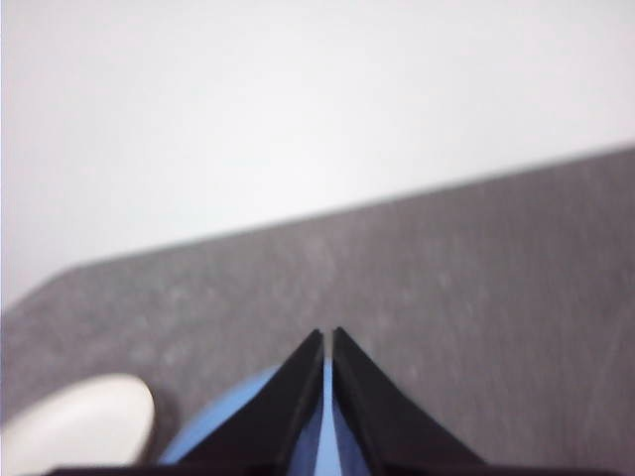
**how much up/down does the arm need to go, in the gripper's own frame, to face the white plate located at (x=79, y=422) straight on
Use inches. Just the number. Count up as positive.**
-10.6

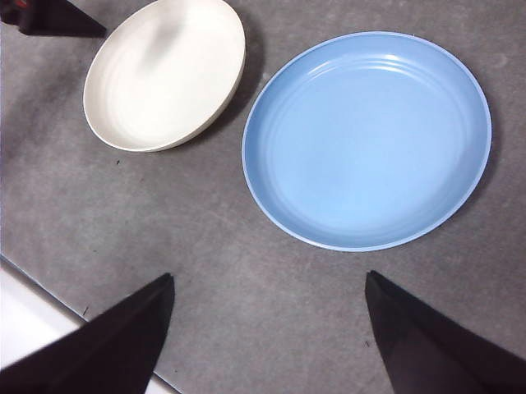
**how much up/down does the arm need to go, in the gripper's own frame, to face the white plate located at (x=164, y=74) straight on
Use inches. Just the number. Count up as positive.**
1.9

